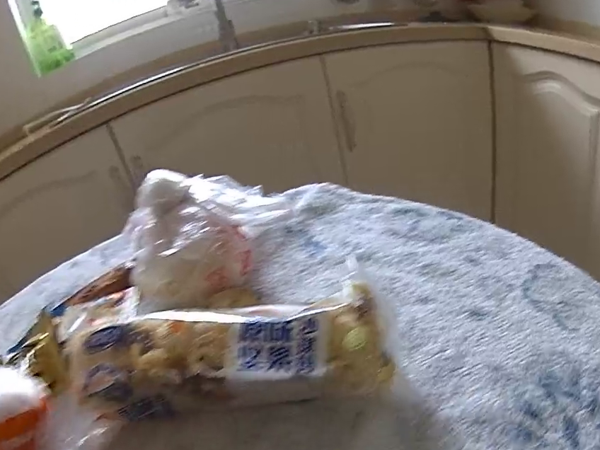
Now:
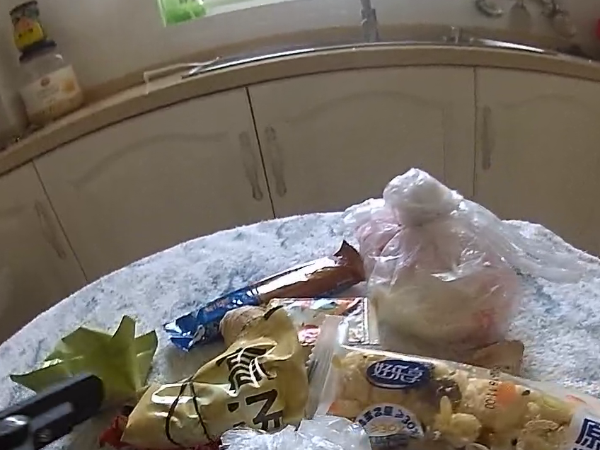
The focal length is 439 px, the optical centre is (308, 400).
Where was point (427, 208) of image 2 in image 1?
[166, 200]
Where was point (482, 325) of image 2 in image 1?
[214, 282]
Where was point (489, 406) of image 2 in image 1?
[168, 337]
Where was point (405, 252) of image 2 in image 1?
[151, 241]
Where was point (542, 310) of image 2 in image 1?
[305, 256]
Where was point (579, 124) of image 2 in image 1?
[439, 86]
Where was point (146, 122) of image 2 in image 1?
[24, 175]
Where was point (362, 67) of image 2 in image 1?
[211, 80]
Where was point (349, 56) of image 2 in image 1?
[197, 72]
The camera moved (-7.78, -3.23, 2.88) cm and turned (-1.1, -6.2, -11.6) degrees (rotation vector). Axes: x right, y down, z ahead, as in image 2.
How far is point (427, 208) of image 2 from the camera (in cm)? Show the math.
In image 1: (166, 200)
Lens distortion: too large to triangulate
Estimated depth ≈ 16.5 cm
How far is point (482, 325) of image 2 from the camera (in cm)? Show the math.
In image 1: (214, 282)
Lens distortion: too large to triangulate
Estimated depth ≈ 16.2 cm
